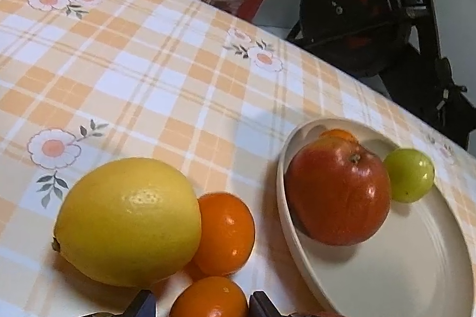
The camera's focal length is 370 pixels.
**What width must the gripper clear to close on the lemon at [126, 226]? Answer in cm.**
6.0 cm

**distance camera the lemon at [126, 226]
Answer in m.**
0.139 m

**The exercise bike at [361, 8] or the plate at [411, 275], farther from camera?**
the exercise bike

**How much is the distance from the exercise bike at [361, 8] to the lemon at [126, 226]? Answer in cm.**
132.7 cm

